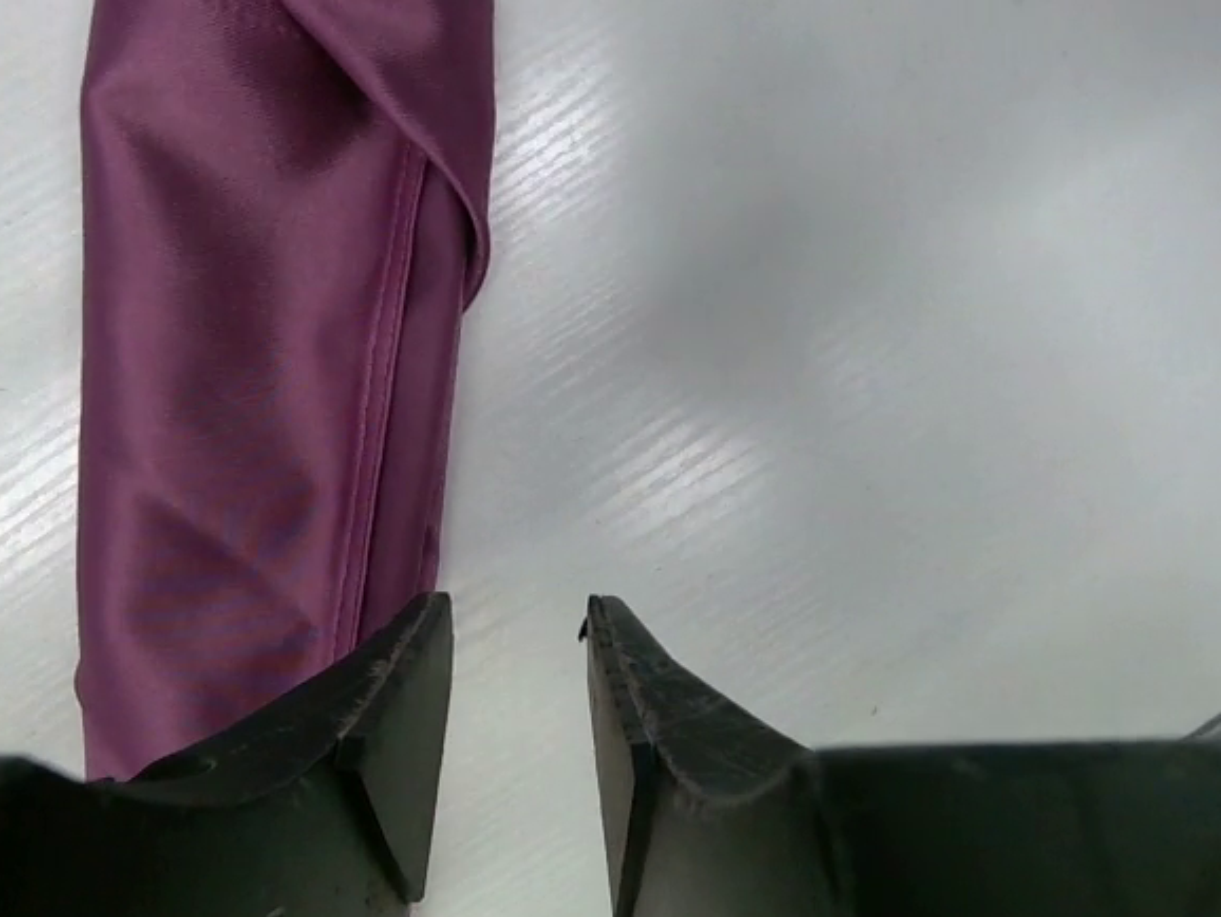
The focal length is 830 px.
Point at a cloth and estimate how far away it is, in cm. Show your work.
Location: (288, 153)
Endpoints: (84, 386), (452, 390)
Span in the image = √((452 − 84)² + (390 − 386)²) = 368 px
Physical span ≈ 8.2 cm
Distance from the camera = focal length × physical span ÷ span in the image = 830 × 8.2 ÷ 368 = 18.5 cm
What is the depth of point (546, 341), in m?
0.21
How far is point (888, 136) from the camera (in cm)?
21.8
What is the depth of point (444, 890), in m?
0.24
